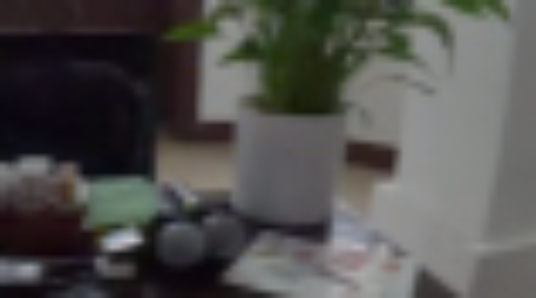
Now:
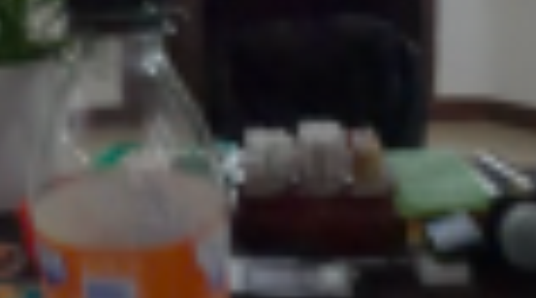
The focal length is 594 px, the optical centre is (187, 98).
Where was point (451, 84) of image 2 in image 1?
[213, 109]
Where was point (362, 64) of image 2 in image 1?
[95, 103]
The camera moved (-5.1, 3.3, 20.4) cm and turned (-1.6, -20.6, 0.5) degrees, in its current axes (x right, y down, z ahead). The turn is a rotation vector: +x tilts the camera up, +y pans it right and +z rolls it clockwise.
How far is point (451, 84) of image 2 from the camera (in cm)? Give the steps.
In image 1: (213, 109)
Lens distortion: too large to triangulate
Depth ≈ 317.8 cm
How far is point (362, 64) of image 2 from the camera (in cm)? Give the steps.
In image 1: (95, 103)
Lens distortion: too large to triangulate
Depth ≈ 96.1 cm
